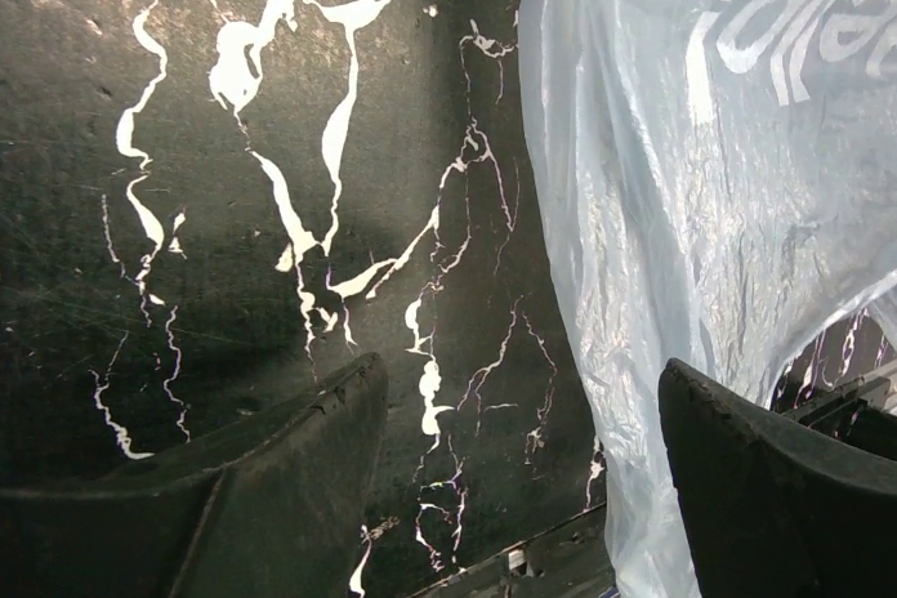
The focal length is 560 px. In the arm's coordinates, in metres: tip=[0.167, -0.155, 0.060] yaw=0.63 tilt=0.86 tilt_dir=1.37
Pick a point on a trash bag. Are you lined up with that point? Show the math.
Trash bag: pixel (777, 174)
Where the gripper would land if lowered straight down: (421, 315)
Offset right in the image: about 0.192 m
Offset up in the image: about 0.036 m
Image right, in the arm's axes = (cos(yaw), sin(yaw)) = (cos(0.63), sin(0.63)) = (0.808, 0.589)
Image up, in the arm's axes = (-sin(yaw), cos(yaw)) = (-0.589, 0.808)
Move = offset right * image right + offset up * image up = 0.192 * (0.808, 0.589) + 0.036 * (-0.589, 0.808) = (0.134, 0.142) m
Target = tip + move = (0.167, -0.155) + (0.134, 0.142) = (0.301, -0.013) m
Length of the move = sqrt(0.134^2 + 0.142^2) = 0.195 m
Lined up (within 0.02 m)? 0.195 >= 0.02, so no
